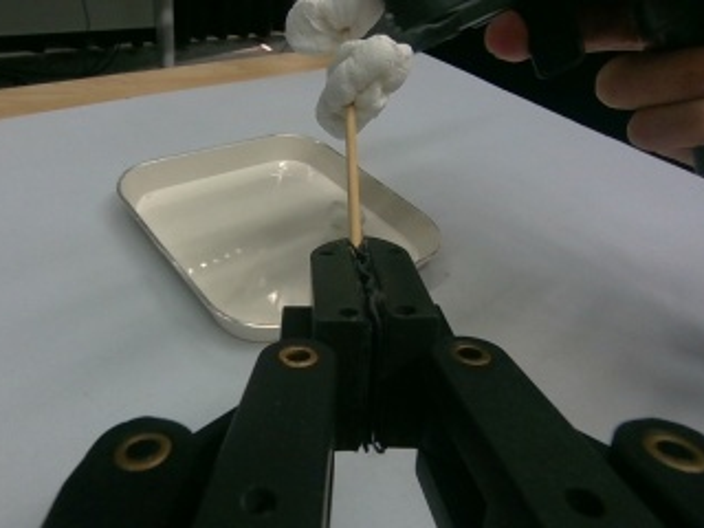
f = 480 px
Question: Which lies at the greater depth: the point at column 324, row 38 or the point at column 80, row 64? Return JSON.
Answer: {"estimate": "point at column 80, row 64"}

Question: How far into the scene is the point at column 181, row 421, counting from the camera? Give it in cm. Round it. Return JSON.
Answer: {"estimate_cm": 18}

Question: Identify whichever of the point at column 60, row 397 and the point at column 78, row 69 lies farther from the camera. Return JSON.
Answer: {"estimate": "point at column 78, row 69"}

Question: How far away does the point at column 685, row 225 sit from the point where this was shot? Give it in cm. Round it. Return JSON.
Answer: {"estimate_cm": 40}

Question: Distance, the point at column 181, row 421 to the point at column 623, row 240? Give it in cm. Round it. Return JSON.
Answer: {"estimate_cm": 33}

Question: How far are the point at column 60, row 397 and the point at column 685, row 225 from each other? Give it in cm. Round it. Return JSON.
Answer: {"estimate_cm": 45}

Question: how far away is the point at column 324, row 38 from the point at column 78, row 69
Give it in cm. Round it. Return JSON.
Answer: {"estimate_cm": 201}

